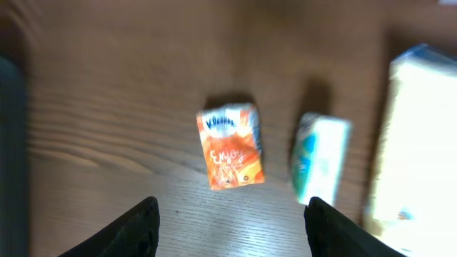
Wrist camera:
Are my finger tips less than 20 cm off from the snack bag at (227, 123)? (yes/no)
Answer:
Yes.
